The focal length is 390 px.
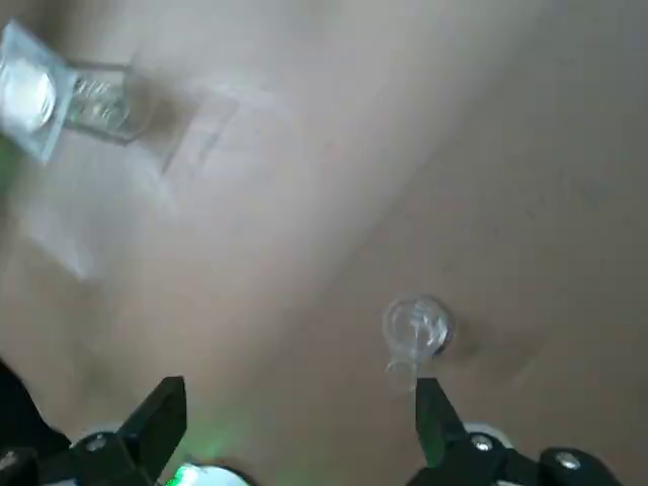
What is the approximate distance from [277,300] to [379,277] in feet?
0.521

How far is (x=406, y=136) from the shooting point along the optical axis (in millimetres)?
493

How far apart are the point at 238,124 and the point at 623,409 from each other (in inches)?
24.30

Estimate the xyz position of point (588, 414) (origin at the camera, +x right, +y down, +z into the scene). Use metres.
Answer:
(0.328, 0.212, 0.484)

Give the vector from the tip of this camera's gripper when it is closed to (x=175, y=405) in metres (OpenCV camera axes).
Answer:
(-0.042, -0.001, -0.025)

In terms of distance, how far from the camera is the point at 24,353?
2.570 ft

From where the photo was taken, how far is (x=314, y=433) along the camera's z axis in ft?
2.007

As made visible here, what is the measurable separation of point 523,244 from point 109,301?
2.189 ft

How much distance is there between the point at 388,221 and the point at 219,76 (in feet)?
1.034

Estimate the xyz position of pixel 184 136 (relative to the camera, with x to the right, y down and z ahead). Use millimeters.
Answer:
(-211, -163, 587)

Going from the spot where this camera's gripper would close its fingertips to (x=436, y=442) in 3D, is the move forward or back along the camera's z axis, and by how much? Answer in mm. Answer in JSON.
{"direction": "back", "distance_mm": 44}

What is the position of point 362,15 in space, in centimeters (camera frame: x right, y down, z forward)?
(4.7, -28.4, 48.3)

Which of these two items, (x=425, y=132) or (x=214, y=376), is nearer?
(x=425, y=132)

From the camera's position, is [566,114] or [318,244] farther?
[318,244]

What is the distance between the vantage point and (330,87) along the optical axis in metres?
0.510

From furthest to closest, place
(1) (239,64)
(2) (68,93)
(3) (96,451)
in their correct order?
(1) (239,64), (2) (68,93), (3) (96,451)

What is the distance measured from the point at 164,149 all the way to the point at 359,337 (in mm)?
411

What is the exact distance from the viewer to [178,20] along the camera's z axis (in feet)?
1.829

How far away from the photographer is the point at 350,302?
555mm

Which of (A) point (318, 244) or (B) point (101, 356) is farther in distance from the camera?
(B) point (101, 356)

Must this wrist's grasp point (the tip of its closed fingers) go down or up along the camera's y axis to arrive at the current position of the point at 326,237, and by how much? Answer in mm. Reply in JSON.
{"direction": "up", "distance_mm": 65}

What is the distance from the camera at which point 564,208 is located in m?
0.453

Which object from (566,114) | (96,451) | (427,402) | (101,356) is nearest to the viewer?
(96,451)

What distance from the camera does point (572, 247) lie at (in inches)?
18.02

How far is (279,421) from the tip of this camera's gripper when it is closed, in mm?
529

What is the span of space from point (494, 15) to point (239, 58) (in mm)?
327

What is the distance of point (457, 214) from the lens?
0.491 m
